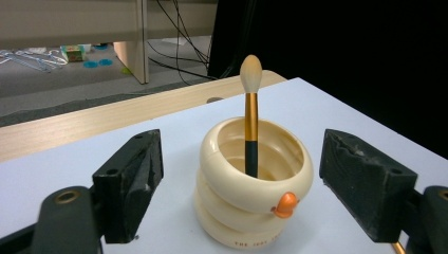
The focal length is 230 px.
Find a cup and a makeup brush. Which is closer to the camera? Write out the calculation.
Cup: pixel (244, 203), depth ≈ 17.6 cm
Makeup brush: pixel (250, 66), depth ≈ 21.6 cm
Comparison: 17.6 < 21.6
Answer: cup
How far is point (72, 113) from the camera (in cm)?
37.8
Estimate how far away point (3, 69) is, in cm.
161.1
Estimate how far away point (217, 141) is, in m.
0.202
